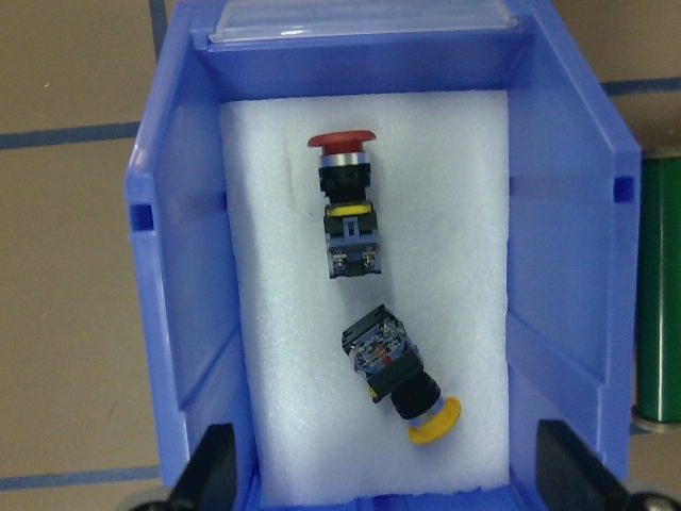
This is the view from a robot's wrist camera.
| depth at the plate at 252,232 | not in the image |
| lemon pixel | no lemon in view |
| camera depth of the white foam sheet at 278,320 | 0.311 m |
